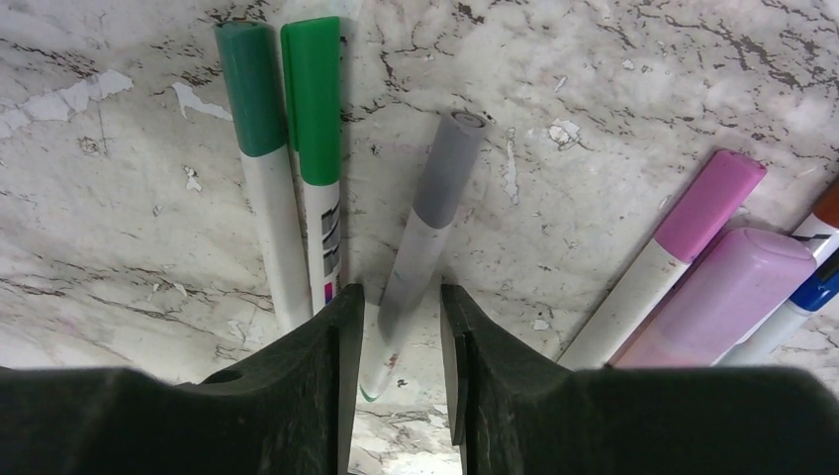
Looking from the camera, where would a wedge on the green cap seen at (310,39) stop it from drifting sideways into the blue cap seen at (816,291), left or right?
=> right
In a per-half count of items, which half's total, left or right, does the blue cap seen at (816,291) not add to?
=> left
